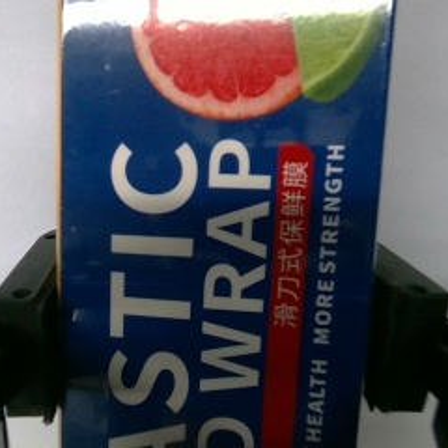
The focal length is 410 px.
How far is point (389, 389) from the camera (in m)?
0.07
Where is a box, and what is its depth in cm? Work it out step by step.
Position in the image: (224, 92)
Opposite edges: (60, 224), (374, 224)
Span in the image = 374 − 60 = 314 px
True span ≈ 4.4 cm
Depth = focal length × true span / span in the image = 410 × 4.4 / 314 = 5.7 cm
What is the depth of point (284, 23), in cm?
5.2
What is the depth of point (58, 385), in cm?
6.7
